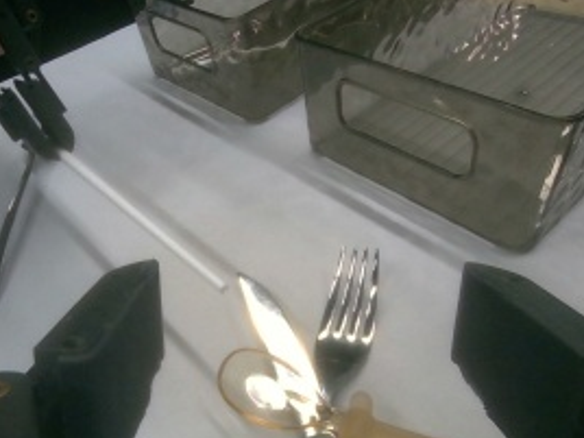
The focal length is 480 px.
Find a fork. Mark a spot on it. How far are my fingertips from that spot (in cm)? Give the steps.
Where the fingertips would meet: at (302, 287), depth ≈ 11.2 cm
Fork: at (345, 341), depth ≈ 21.1 cm
Ahead = object depth - fingertip depth = 21.1 - 11.2 = 9.9 cm
Right of the fingertips ≈ 2.7 cm
Down from the fingertips ≈ 3.0 cm
Distance = sqrt(ahead^2 + right^2 + down^2) = sqrt(9.9^2 + 2.7^2 + 3.0^2) = 10.7 cm
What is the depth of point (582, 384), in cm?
6.7
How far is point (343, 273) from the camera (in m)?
0.240
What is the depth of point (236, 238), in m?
0.271
